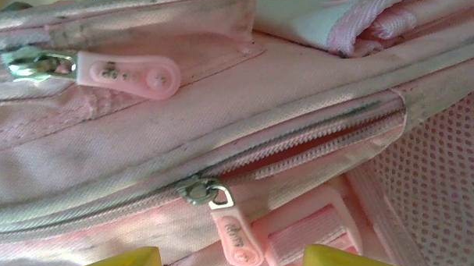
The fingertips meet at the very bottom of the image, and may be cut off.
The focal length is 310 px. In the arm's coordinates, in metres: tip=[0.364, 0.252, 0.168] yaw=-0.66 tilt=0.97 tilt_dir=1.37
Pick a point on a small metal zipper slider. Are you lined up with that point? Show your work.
Small metal zipper slider: at (244, 253)
Where the gripper would land if it went straight down: (263, 261)
Error right in the image ~ -0.006 m
Error up in the image ~ 0.003 m
Image right, in the arm's axes = (cos(yaw), sin(yaw)) = (cos(-0.66), sin(-0.66)) = (0.790, -0.613)
Image up, in the arm's axes = (-sin(yaw), cos(yaw)) = (0.613, 0.790)
Move = error right * image right + error up * image up = -0.006 * (0.790, -0.613) + 0.003 * (0.613, 0.790) = (-0.003, 0.006) m
New position = tip + move = (0.364, 0.252) + (-0.003, 0.006) = (0.361, 0.258) m
Distance to move = sqrt((-0.003)**2 + 0.006**2) = 0.007 m
Lined up (within 0.02 m)? 0.007 < 0.02, so yes
